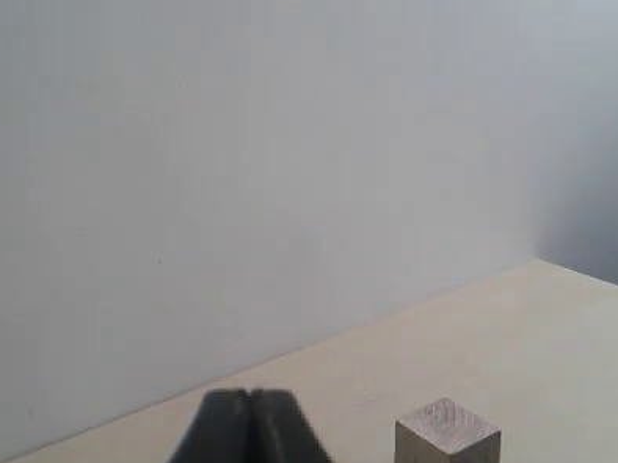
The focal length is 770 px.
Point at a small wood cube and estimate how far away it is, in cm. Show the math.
Location: (447, 452)
Edges: (396, 458), (499, 458)
Apparent span = 499 − 396 = 103 px
Physical span ≈ 5.3 cm
Depth = focal length × physical span ÷ apparent span = 770 × 5.3 ÷ 103 = 39.6 cm
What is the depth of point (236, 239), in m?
0.852
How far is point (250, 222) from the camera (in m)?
0.857
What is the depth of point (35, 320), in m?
0.744
